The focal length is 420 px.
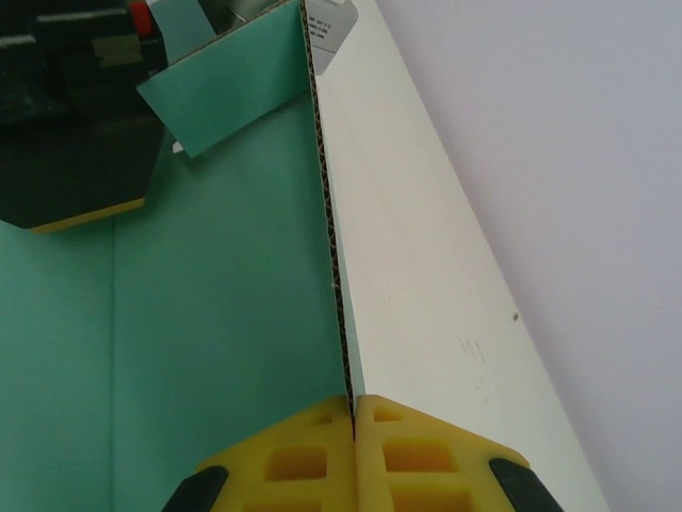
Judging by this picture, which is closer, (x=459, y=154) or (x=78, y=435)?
(x=78, y=435)

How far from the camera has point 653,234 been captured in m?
0.376

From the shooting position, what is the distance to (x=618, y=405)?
1.455 ft

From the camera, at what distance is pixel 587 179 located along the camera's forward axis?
1.288ft

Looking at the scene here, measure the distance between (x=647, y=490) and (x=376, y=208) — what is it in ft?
1.450

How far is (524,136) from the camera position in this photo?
1.355 feet

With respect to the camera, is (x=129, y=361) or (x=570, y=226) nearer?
(x=129, y=361)

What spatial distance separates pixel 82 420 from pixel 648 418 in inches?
20.08

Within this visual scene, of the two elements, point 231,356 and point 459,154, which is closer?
point 231,356

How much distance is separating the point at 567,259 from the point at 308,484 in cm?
43.7

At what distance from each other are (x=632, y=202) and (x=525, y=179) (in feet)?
0.313

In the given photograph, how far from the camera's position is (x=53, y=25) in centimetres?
7.8

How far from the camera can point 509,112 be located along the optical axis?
1.357 ft

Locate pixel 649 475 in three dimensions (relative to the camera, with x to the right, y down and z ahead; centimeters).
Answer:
(33.4, 23.9, 44.9)

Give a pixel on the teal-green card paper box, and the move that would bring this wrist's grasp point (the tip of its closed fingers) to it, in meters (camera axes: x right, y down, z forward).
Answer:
(213, 320), offset (-0.051, -0.011, 0.067)

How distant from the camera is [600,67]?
14.20 inches

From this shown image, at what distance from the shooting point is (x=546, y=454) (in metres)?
0.438

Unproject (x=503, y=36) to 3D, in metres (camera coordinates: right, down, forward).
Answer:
(0.154, -0.210, 0.396)
